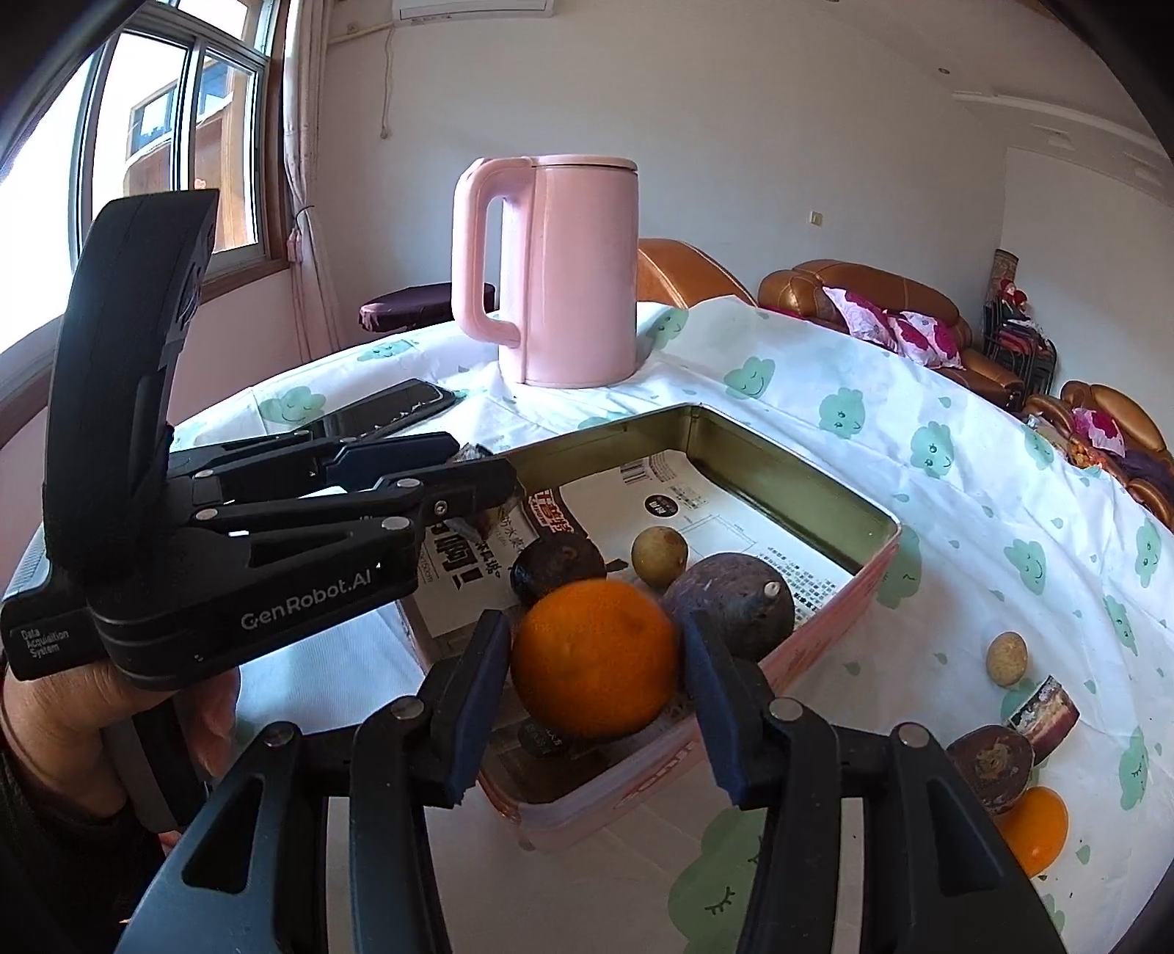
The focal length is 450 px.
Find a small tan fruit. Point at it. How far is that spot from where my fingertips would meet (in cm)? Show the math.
Where the fingertips would meet: pixel (596, 629), depth ≈ 12.9 cm
Small tan fruit: pixel (658, 555), depth ≈ 19.3 cm
Ahead = object depth - fingertip depth = 19.3 - 12.9 = 6.4 cm
Right of the fingertips ≈ 2.7 cm
Down from the fingertips ≈ -1.5 cm
Total distance = √(ahead² + right² + down²) = √(6.4² + 2.7² + (-1.5)²) = 7.1 cm
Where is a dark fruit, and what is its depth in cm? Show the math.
Pixel: (557, 569)
Opposite edges: (511, 581), (596, 546)
Apparent span = √((596 - 511)² + (581 - 546)²) = 92 px
Actual span ≈ 3.8 cm
Distance from the camera = focal length × actual span / apparent span = 450 × 3.8 / 92 = 18.6 cm
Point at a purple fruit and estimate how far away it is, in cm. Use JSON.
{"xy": [734, 595], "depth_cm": 13.9}
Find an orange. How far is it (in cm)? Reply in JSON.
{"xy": [594, 657], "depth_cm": 10.3}
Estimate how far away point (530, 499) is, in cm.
23.6
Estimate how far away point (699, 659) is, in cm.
9.9
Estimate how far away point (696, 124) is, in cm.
174.6
